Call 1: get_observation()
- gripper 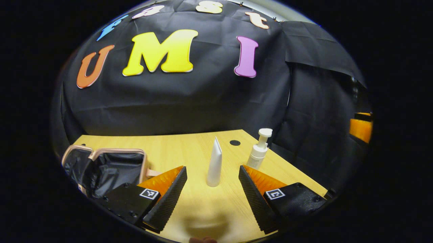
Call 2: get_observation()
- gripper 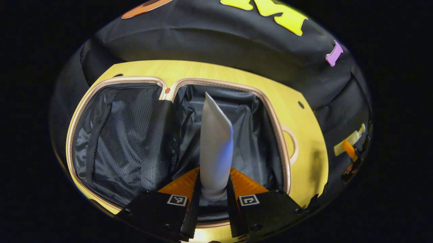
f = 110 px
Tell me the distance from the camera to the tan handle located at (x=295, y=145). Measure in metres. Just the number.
0.293

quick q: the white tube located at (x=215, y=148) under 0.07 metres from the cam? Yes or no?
no

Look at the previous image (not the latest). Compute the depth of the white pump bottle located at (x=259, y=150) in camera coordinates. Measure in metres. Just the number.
0.243

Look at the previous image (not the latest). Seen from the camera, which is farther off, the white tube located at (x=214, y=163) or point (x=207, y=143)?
point (x=207, y=143)

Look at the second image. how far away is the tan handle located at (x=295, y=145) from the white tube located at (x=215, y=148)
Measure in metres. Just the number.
0.355

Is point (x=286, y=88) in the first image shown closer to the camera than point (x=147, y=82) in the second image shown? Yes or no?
no

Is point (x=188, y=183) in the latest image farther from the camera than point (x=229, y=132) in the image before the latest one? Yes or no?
no

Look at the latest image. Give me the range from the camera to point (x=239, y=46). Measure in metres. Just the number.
0.308

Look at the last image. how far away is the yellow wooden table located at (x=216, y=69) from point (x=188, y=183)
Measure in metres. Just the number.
0.436

